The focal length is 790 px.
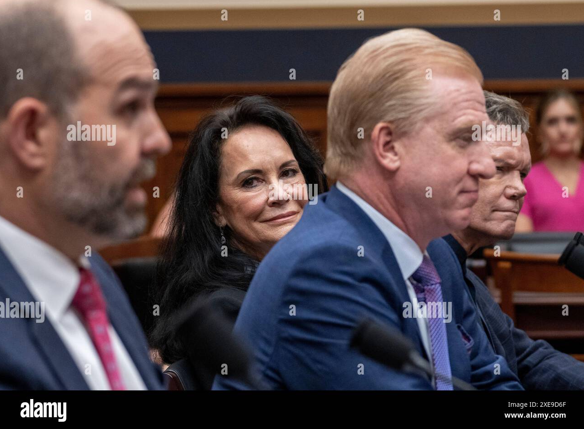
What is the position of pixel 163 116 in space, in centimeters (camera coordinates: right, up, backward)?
(-82, 63, -508)

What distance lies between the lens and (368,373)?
3.75ft

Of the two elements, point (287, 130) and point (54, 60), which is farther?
point (287, 130)

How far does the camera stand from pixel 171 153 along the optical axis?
16.5 ft

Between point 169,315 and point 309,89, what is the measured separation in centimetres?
337

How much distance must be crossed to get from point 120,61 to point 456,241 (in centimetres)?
119

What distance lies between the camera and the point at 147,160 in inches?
36.3

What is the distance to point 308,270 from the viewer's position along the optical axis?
3.91 feet

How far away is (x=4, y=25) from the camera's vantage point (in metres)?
0.85

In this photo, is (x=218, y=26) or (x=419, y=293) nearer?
(x=419, y=293)

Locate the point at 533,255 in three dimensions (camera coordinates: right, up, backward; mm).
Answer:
(807, -136, -2638)

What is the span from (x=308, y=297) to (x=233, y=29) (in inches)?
164

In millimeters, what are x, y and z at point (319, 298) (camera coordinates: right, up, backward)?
(41, -126, -1184)

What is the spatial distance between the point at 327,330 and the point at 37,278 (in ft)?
1.50

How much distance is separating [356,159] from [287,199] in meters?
0.75

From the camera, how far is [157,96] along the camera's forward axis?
5.05m

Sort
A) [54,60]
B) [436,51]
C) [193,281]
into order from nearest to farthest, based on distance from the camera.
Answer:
[54,60]
[436,51]
[193,281]

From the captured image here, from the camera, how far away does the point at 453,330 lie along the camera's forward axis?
1.37 meters

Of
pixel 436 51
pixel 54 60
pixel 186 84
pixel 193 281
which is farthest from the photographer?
pixel 186 84

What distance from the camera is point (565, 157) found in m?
3.90

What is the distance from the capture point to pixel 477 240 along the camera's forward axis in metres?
1.95

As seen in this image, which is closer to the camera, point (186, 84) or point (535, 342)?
point (535, 342)

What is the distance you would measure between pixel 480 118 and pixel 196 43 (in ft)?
13.3
